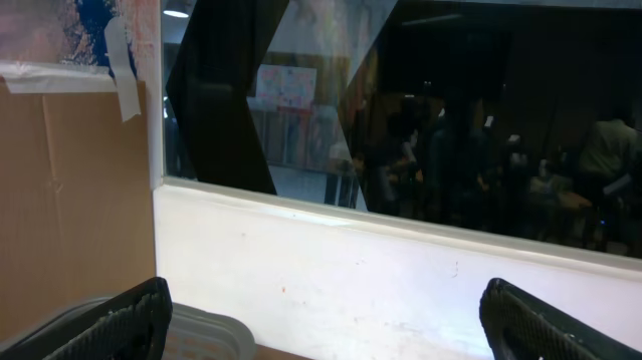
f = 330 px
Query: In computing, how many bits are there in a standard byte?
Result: A standard byte has eight bits.
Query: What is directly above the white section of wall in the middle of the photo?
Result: A dark, reflective window
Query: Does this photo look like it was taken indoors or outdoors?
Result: Indoors
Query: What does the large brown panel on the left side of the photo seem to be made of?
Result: It seems to be made of cardboard.
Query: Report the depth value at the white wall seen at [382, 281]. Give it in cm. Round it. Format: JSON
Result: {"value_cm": 69}
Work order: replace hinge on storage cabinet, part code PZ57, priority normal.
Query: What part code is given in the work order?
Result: PZ57
